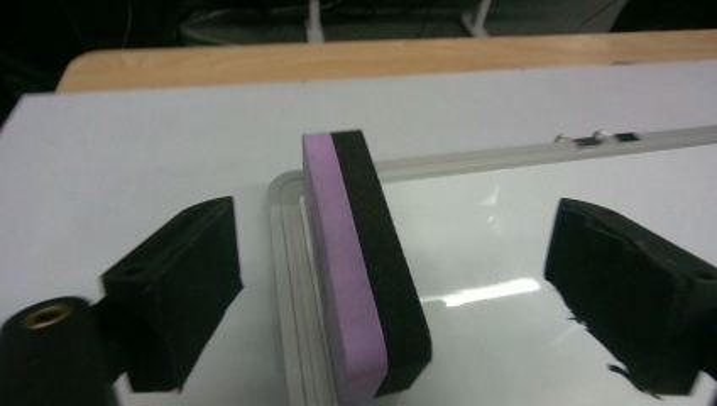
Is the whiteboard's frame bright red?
No, the frame is grey.
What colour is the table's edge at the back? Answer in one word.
Tan
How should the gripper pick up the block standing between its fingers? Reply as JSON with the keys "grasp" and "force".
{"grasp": "close the fingers on its two opposite long sides", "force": "gentle, as it may be soft foam"}
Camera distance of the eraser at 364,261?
Approx. 5.1 inches
